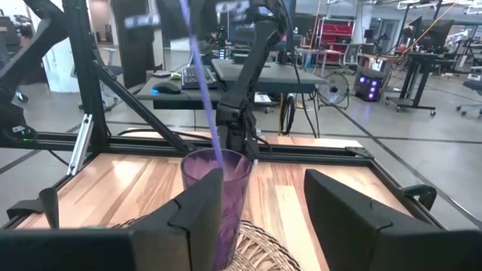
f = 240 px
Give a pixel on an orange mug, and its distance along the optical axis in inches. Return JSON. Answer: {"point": null, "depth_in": null}
